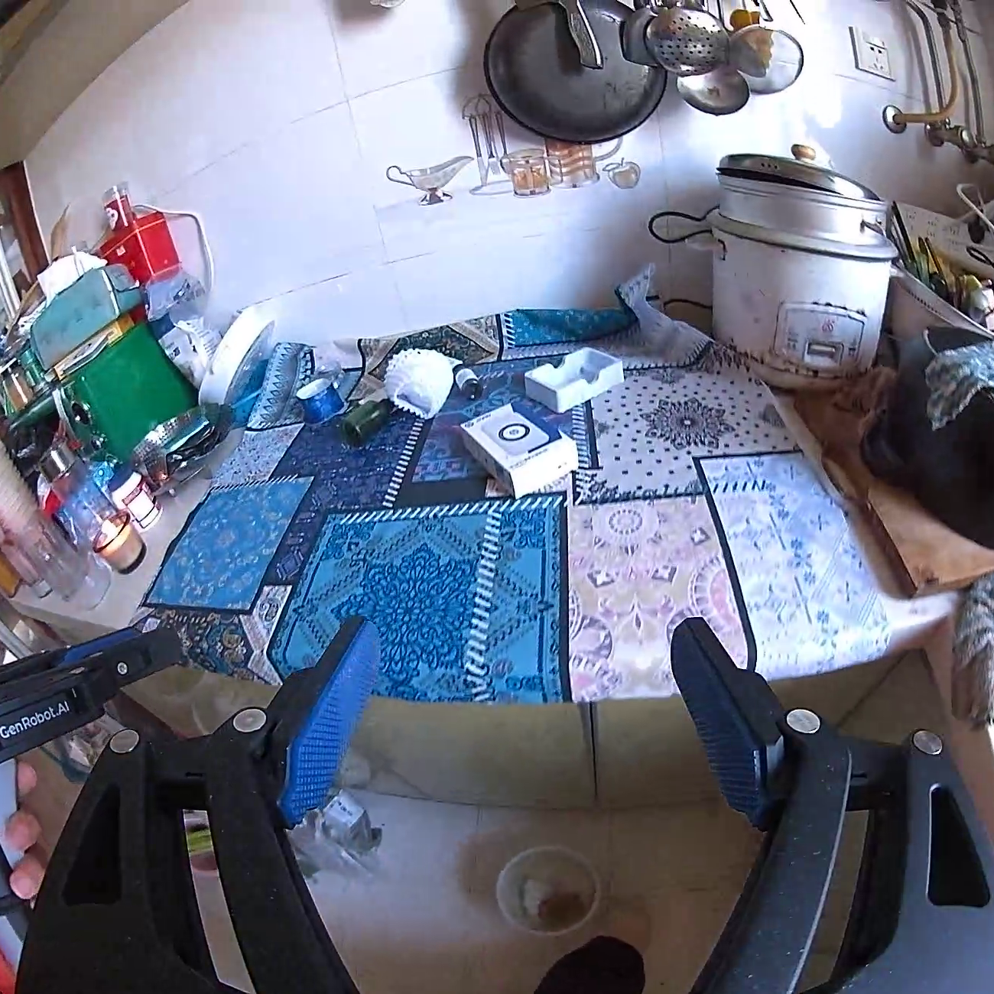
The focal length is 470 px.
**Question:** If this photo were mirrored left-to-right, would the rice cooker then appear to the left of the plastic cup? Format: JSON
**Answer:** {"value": "yes"}

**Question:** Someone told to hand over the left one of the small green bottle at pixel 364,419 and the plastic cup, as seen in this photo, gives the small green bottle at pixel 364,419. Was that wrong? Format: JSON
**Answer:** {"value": "no"}

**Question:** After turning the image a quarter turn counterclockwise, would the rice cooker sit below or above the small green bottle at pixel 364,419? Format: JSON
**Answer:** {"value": "above"}

